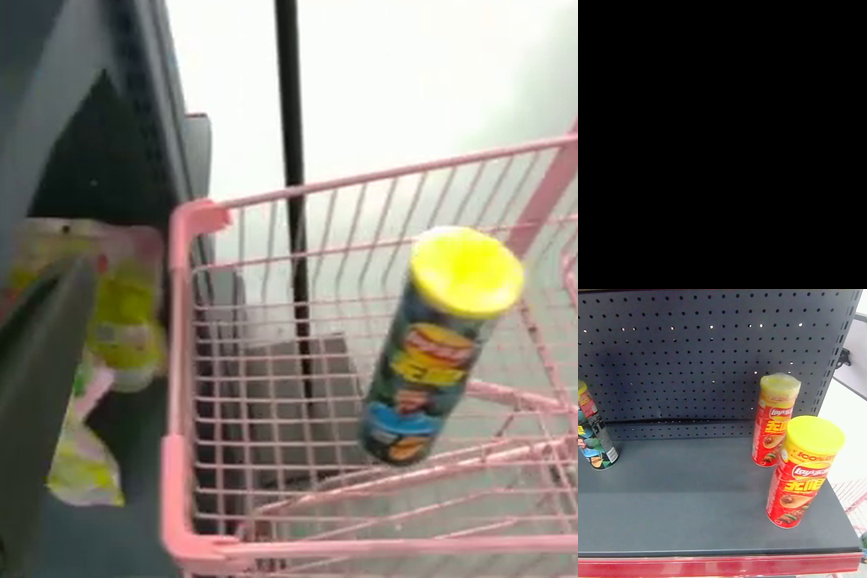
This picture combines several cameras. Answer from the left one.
what's the gap in depth from the dark chip can at 435,346 to the spot at pixel 106,332 Answer: About 19.4cm further away.
Looking at this photo, is the spot at pixel 61,337 or the pink cart at 178,377 farther from where the picture was taken? Answer: My answer is the pink cart at 178,377.
the camera and the spot at pixel 75,306 less than 20cm apart? True or false? Answer: True
Need depth of the spot at pixel 57,277 from the camera. Answer: 11.1cm.
Is the spot at pixel 50,357 nearer than 17cm to the camera or not? True or false? Answer: True
Estimate, in the real 3D scene, the distance from the pink cart at 178,377 to the dark chip can at 435,346. Answer: About 16.2cm apart.
What's the distance from my viewpoint to the spot at pixel 18,55? Answer: 29.8cm or so.
